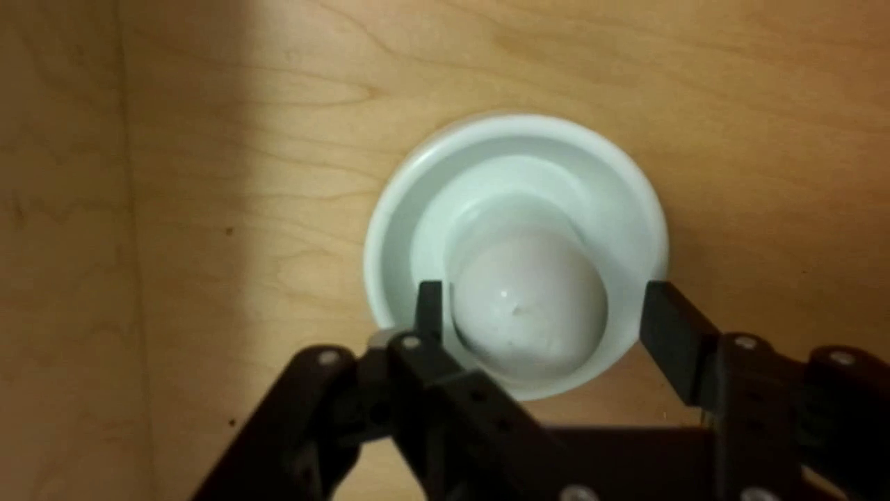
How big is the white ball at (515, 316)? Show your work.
True size ≈ 4.0 cm
Edge pixels: (464, 343), (597, 273)
Apparent size = √((597 − 464)² + (343 − 273)²) = 150 px
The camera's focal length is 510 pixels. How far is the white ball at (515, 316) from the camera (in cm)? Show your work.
Depth = focal length × true size / apparent size = 510 × 4.0 / 150 = 13.6 cm
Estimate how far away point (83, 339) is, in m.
0.162
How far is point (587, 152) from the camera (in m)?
0.159
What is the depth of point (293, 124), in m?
0.172
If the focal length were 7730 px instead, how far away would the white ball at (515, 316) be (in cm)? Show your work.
Depth = focal length × true size / apparent size = 7730 × 4.0 / 150 = 206.1 cm
